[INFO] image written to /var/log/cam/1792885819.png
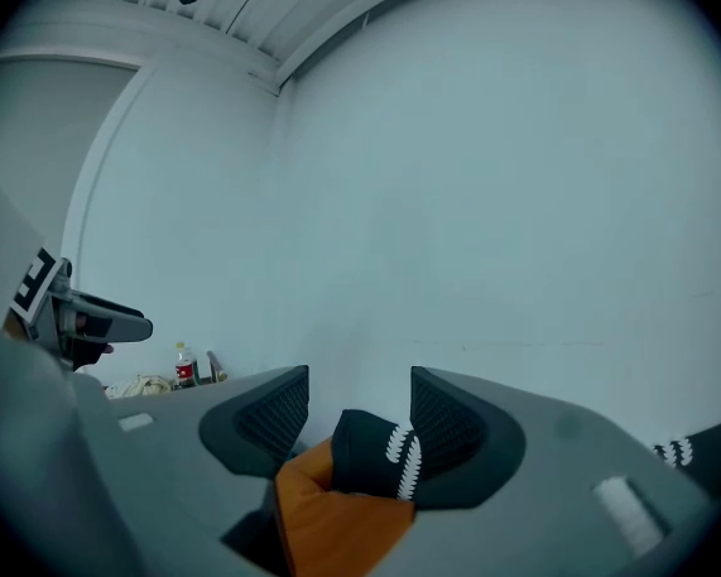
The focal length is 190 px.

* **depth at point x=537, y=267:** 12.6 in
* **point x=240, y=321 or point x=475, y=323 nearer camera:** Point x=475, y=323
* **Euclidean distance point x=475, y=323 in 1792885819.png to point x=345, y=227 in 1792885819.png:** 20.1 in
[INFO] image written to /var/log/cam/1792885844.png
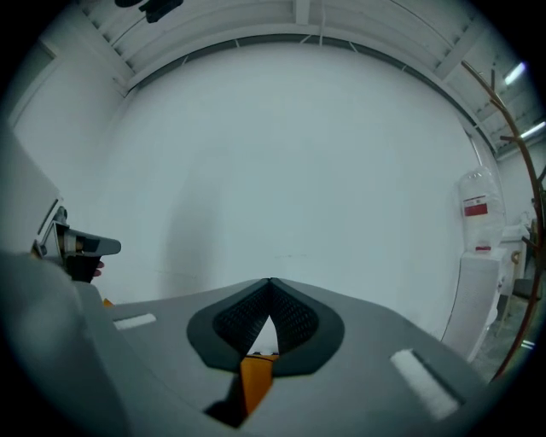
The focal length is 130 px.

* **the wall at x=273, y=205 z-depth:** 15.9 in
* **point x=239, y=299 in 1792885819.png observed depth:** 36.2 in
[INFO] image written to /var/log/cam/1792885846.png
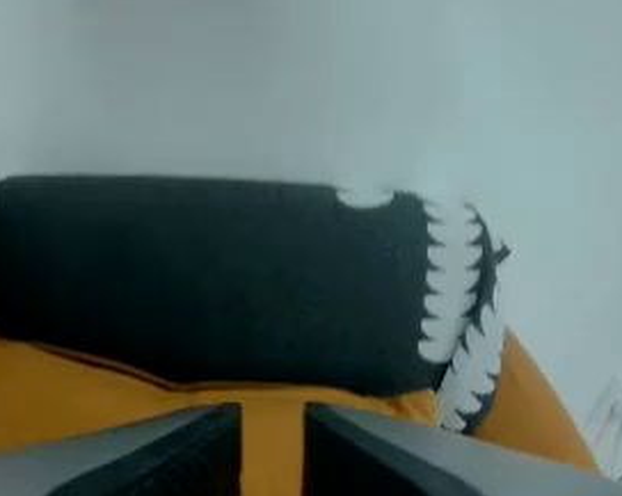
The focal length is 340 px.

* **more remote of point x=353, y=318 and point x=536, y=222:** Point x=536, y=222
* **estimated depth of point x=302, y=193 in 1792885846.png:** 10.3 in
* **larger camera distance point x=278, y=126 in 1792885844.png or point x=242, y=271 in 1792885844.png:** Point x=278, y=126 in 1792885844.png
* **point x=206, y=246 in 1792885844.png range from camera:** 15.9 in
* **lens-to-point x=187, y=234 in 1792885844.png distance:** 16.3 in
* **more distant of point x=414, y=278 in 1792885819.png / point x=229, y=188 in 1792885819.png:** Point x=229, y=188 in 1792885819.png
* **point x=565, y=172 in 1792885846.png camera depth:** 10.7 in
